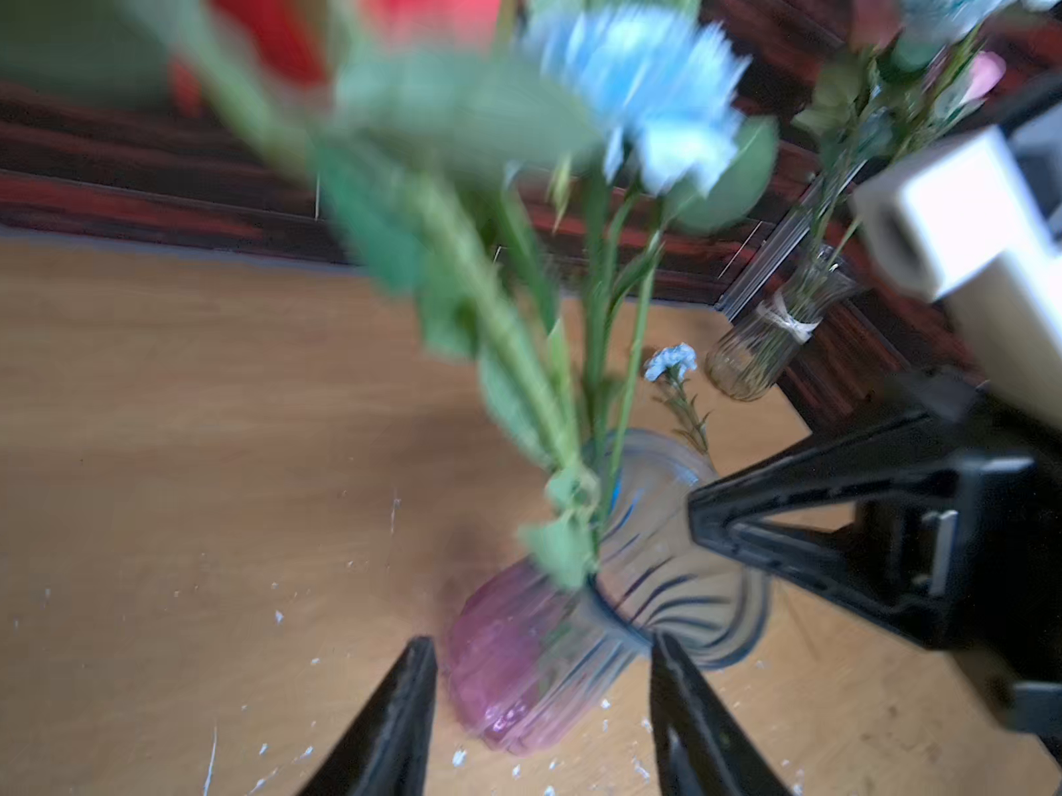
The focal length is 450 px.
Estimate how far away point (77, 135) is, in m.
0.366
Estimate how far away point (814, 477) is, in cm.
12.2
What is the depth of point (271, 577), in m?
0.316
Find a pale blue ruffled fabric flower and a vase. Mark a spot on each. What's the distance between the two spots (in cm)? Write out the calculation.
Pale blue ruffled fabric flower: pixel (679, 355), depth ≈ 62.4 cm
Vase: pixel (745, 363), depth ≈ 67.0 cm
Difference in the image plane ≈ 11.4 cm
Depth difference = 67.0 - 62.4 = 4.6 cm
Distance = √(difference in the image plane² + depth difference²) = √(11.4² + 4.6²) = 12.3 cm
